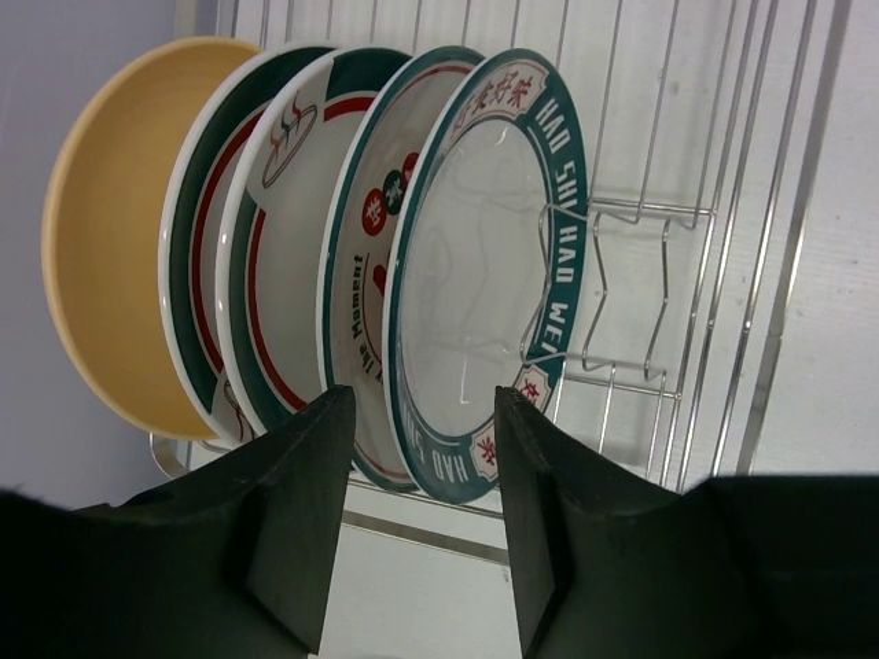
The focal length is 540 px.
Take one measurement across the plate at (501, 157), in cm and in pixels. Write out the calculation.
Actual span ≈ 18.1 cm
Edge pixels: (453, 503), (516, 50)
Apparent span = √((516 - 453)² + (503 - 50)²) = 457 px
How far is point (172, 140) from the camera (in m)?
0.234
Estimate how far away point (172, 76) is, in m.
0.220
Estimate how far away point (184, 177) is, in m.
0.177
